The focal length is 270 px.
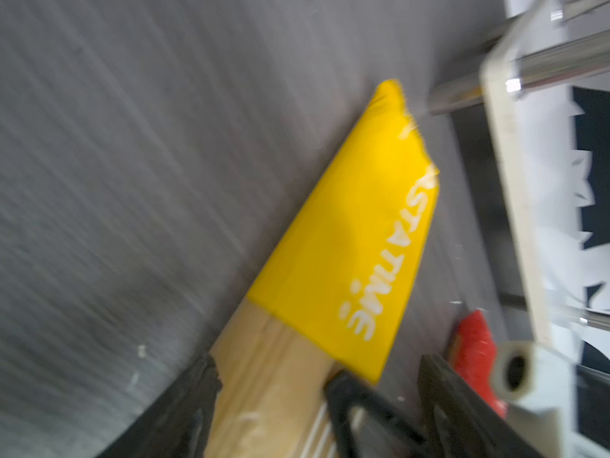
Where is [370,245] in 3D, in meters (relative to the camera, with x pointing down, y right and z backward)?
(0.008, 0.037, -0.149)

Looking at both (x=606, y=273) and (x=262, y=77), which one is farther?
(x=606, y=273)

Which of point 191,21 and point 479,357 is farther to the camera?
point 479,357

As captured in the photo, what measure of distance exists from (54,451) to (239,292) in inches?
3.02

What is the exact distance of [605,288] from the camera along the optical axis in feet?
1.84

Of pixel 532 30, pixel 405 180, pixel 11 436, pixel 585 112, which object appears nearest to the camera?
pixel 11 436

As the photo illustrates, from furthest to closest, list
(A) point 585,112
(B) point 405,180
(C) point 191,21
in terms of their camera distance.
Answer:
(A) point 585,112 > (B) point 405,180 > (C) point 191,21

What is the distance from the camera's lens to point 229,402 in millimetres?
108

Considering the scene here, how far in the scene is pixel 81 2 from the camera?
93 millimetres

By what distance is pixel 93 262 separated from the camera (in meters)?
0.10

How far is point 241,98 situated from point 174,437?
0.12 m

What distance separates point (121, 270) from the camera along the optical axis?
0.344ft

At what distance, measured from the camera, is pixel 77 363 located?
99 millimetres

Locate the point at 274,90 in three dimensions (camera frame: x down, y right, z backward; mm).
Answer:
(-68, -16, -140)

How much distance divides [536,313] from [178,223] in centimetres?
35.5

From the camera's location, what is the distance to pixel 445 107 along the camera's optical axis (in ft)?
0.73

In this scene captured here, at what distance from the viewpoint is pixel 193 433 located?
8.4 cm

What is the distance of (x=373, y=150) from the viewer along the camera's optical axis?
15.9cm

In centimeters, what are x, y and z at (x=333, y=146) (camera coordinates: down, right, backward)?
(-4.9, 1.8, -16.8)

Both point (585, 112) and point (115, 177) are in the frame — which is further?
point (585, 112)

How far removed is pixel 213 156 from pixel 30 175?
0.06 metres

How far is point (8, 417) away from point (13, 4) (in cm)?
12.0

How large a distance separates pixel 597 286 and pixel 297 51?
31.09 inches
